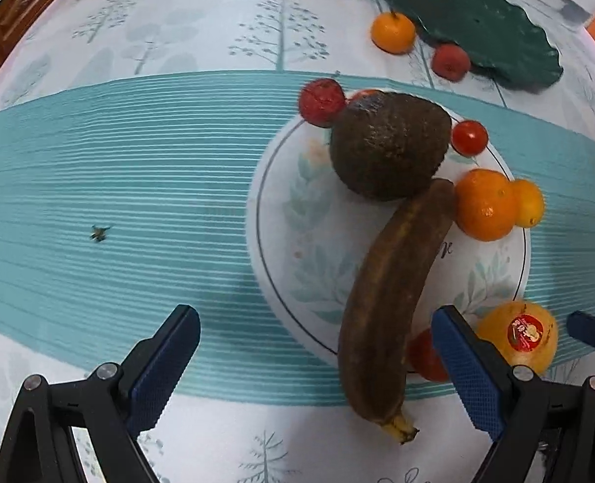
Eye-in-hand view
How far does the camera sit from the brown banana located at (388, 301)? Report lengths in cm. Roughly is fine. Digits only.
14
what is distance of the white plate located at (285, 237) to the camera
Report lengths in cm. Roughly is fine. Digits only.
18
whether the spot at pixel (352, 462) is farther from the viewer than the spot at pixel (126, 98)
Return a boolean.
False
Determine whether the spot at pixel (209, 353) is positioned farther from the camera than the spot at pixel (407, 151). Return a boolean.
True
